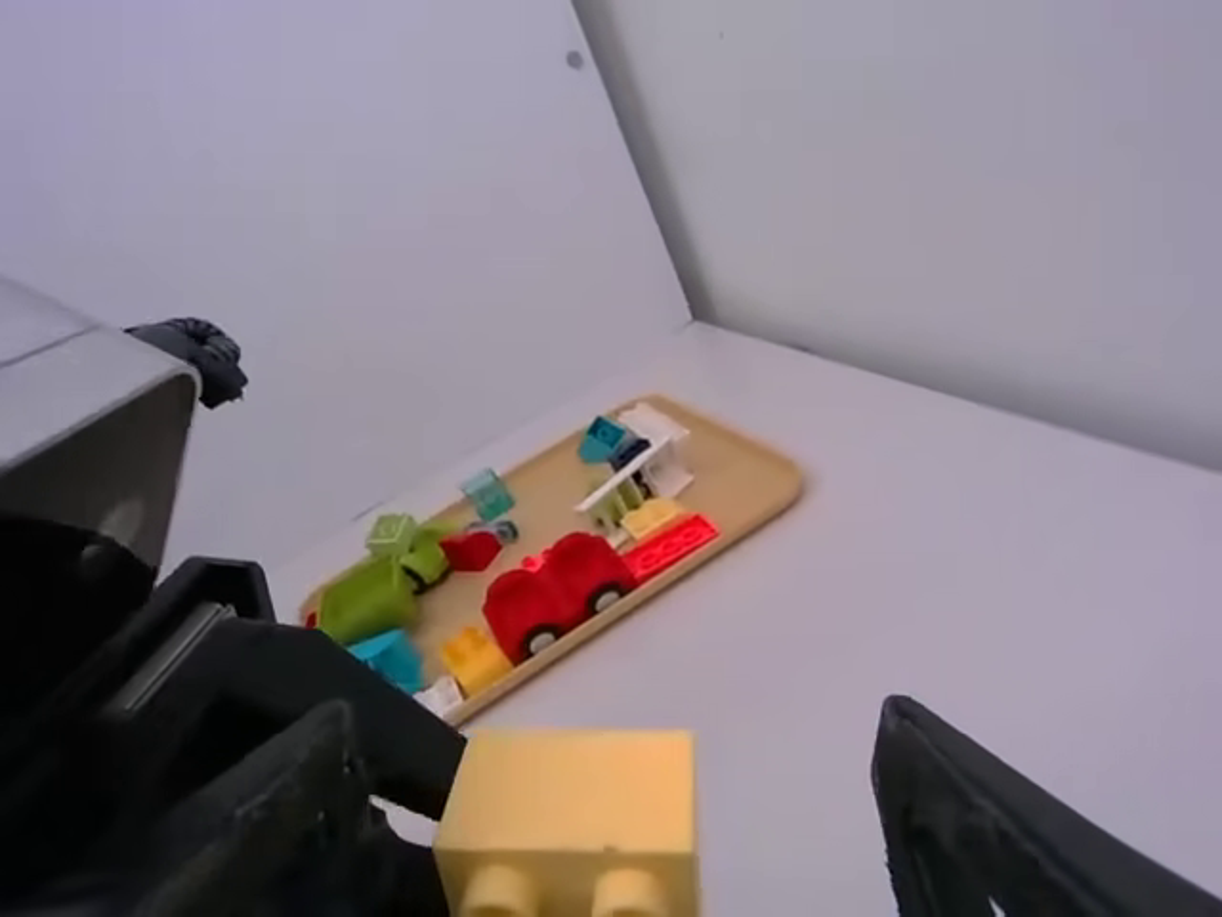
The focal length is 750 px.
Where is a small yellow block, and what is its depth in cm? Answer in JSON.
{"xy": [472, 658], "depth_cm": 47.5}
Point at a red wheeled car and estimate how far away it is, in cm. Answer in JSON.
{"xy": [531, 606], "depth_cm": 48.5}
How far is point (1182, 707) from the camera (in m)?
0.297
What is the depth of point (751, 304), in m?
0.776
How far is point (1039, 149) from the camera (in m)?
0.414
